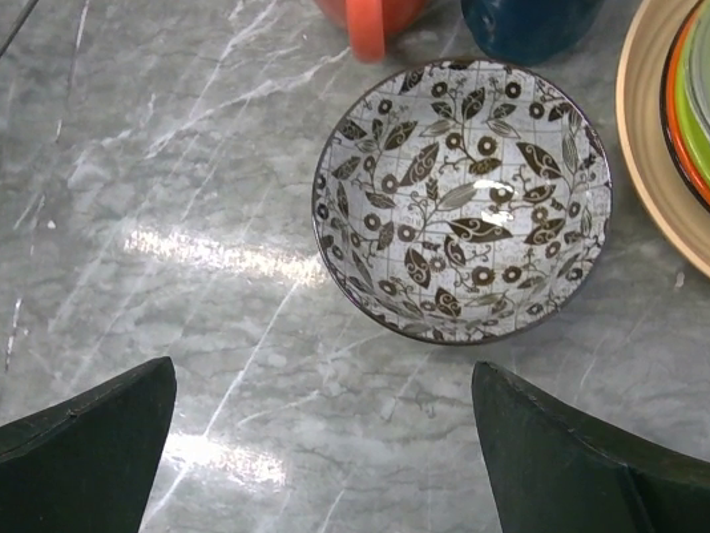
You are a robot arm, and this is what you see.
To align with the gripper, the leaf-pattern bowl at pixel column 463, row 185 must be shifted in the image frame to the left.
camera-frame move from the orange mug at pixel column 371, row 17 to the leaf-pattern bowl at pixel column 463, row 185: 0.048 m to the right, 0.048 m down and 0.059 m forward
